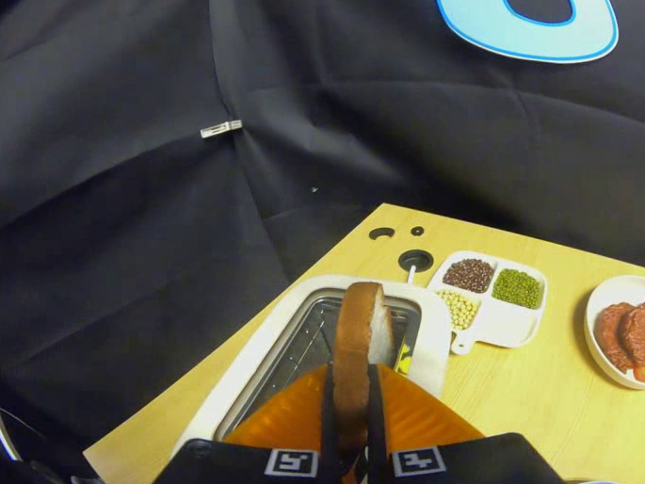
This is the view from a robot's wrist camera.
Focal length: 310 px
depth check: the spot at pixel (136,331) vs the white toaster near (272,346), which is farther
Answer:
spot at pixel (136,331)
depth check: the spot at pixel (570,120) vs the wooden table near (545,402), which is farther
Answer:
spot at pixel (570,120)
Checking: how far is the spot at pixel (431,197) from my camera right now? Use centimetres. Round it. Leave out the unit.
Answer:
59
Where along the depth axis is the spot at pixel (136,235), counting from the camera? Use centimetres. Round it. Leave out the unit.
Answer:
61
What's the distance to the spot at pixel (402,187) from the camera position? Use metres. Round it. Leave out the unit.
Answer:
0.63
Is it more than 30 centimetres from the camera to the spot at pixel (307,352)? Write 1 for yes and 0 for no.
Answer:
0
